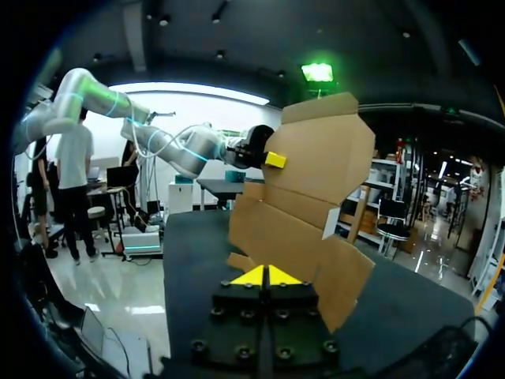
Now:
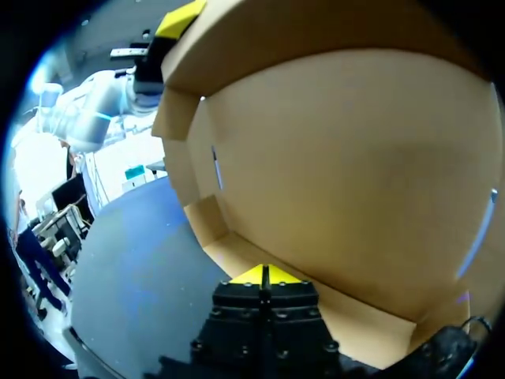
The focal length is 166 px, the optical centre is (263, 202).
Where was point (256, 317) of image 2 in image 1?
on the gripper
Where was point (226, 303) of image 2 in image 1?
on the gripper
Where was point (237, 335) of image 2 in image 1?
on the gripper
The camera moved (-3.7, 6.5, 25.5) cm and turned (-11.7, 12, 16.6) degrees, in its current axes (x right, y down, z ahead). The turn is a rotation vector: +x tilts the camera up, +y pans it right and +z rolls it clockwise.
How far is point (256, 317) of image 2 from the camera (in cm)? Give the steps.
Same point in image 1: it moves with the camera, so can't triangulate
Depth by eye ≈ 6.3 cm
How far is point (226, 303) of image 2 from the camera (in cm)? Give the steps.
Same point in image 1: it moves with the camera, so can't triangulate
Depth by eye ≈ 6.9 cm
